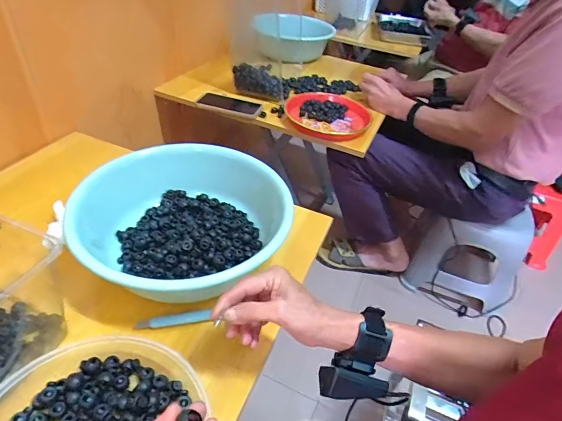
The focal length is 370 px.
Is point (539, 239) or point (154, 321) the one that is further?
point (539, 239)

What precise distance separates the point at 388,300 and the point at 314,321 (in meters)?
0.927

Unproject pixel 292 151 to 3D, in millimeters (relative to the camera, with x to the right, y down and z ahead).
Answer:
(42, -222, 1388)

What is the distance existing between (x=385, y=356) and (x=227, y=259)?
0.249 meters

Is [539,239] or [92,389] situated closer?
[92,389]

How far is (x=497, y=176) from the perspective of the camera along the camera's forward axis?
0.889 meters

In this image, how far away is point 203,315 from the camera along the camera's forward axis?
18.89 inches

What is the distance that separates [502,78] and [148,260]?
2.462 feet

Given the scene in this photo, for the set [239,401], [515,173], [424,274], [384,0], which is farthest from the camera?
[384,0]

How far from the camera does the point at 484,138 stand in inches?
33.34

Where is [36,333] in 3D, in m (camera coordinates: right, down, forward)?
(-0.295, 0.149, 0.446)

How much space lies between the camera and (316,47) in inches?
45.56

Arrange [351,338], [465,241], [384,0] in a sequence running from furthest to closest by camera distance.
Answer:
[384,0], [465,241], [351,338]

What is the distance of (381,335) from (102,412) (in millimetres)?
291

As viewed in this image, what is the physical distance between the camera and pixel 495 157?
863mm

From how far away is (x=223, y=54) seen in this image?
1.226m

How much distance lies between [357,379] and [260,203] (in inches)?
13.19

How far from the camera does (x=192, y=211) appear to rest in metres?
0.610

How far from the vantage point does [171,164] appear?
62.1cm

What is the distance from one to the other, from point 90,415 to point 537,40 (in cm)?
90.1

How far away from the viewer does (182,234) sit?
1.855ft

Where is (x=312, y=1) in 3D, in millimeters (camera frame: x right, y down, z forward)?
(130, -877, 1551)

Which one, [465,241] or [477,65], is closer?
[465,241]
